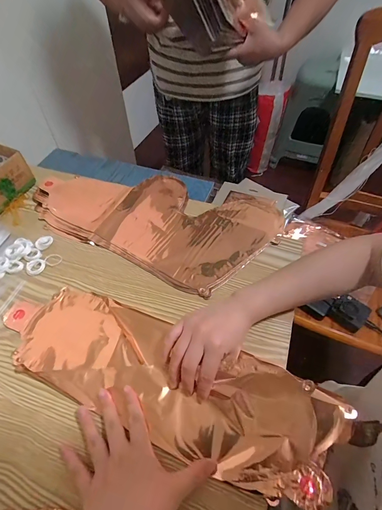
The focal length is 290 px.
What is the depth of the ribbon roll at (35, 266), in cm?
45.3
